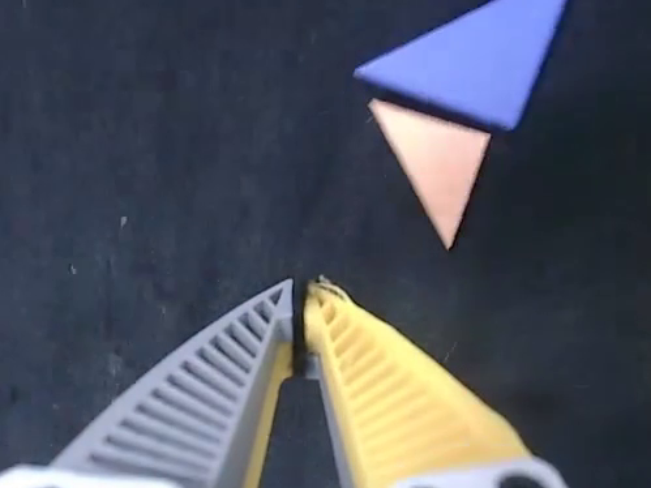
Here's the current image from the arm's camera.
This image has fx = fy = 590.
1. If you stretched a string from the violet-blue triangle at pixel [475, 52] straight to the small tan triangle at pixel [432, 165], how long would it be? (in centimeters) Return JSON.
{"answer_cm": 3.2}
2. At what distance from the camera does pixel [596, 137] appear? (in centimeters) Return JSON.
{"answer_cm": 16.5}
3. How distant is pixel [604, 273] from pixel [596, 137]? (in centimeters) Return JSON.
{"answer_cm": 3.9}
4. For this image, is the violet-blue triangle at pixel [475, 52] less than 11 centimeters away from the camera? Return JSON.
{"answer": false}
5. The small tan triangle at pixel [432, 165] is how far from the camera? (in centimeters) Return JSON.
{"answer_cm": 16.6}
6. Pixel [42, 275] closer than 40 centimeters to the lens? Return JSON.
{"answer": true}
